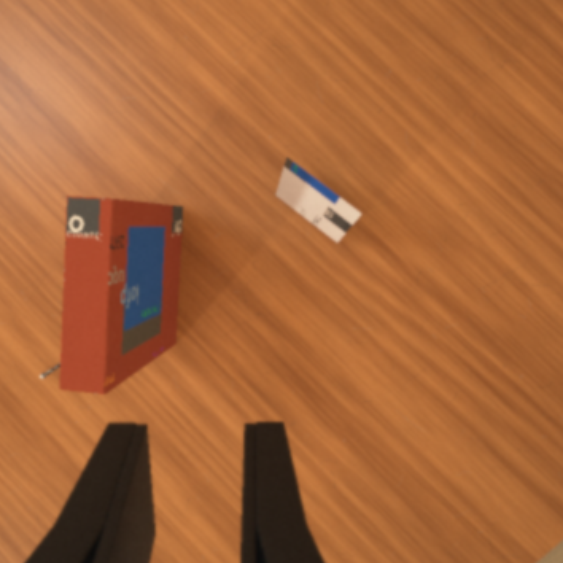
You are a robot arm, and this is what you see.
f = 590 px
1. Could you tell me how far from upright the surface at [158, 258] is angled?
0°.
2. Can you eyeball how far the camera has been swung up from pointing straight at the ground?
8°.
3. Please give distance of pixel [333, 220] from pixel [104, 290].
6.6 inches.
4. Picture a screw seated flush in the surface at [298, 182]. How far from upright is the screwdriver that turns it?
71°.
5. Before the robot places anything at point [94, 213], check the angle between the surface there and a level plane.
0°.
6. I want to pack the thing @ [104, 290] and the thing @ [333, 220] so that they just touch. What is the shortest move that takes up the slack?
2.9 inches.
